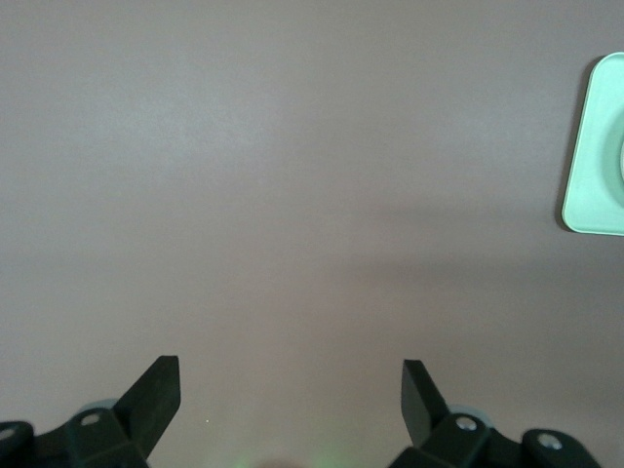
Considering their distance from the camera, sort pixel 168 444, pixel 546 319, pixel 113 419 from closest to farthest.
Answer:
pixel 113 419 < pixel 546 319 < pixel 168 444

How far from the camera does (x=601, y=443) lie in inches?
26.34

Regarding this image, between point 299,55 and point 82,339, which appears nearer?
point 299,55

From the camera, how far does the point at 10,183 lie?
58.6 cm

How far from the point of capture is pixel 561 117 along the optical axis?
0.569 metres

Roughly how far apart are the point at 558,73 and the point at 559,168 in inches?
5.50

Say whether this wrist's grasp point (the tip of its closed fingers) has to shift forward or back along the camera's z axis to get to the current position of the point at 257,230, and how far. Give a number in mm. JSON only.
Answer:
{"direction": "forward", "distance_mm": 436}

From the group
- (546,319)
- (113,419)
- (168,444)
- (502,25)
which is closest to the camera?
(113,419)

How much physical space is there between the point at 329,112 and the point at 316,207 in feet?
0.472

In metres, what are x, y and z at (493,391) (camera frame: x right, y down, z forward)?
(0.310, 0.266, 0.650)

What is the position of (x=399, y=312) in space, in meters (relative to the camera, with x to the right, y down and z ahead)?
(0.139, 0.123, 0.625)

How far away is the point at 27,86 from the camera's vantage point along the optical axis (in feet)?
1.833

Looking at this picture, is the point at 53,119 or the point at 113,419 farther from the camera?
the point at 53,119

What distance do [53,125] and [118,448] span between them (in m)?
0.637

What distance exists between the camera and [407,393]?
14.3cm

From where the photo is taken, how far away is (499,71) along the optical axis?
557 mm

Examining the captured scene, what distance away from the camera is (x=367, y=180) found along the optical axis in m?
0.586

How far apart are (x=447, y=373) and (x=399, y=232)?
0.263 metres

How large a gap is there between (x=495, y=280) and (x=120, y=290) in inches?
24.28

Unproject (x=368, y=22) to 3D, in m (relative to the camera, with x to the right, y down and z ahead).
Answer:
(0.077, -0.312, 0.544)

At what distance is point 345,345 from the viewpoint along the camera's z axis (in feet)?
2.087

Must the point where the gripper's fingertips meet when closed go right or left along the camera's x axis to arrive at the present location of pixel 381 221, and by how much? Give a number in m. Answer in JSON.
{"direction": "right", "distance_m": 0.116}

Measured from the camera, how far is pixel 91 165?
581 millimetres

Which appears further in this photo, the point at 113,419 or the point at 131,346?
the point at 131,346

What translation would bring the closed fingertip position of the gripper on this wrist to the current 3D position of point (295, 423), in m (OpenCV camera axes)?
(-0.023, 0.265, 0.499)

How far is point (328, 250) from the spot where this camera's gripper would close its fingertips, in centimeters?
44.5

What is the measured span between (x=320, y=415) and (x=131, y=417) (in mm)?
607
